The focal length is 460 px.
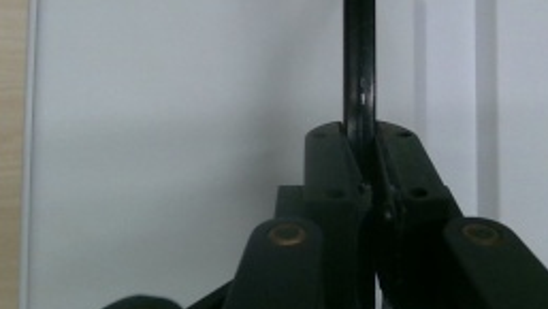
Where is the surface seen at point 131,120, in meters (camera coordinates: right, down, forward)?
(-0.053, -0.013, 0.179)

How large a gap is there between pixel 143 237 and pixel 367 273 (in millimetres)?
114

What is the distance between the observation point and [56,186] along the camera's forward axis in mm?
178

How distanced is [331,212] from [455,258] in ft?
0.071

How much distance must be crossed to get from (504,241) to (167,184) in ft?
0.443

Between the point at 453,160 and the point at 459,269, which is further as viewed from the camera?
the point at 453,160

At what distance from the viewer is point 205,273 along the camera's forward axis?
0.610 feet

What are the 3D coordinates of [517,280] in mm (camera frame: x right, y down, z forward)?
(34, 17, 62)

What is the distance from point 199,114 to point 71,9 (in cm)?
5.9

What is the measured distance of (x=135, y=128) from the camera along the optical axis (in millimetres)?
179

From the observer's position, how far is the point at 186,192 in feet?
0.600

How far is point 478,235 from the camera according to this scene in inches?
2.87

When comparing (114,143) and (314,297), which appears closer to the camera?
(314,297)

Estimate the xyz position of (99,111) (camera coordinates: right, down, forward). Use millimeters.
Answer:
(-65, -16, 177)

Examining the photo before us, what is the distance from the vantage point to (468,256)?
68 millimetres

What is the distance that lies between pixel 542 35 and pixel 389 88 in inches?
2.86

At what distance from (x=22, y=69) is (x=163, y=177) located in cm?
17.1

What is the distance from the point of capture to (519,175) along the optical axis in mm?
193

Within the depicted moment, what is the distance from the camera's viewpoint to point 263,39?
181mm

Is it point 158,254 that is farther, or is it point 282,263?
point 158,254

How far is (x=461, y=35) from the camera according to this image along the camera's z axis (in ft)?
0.631
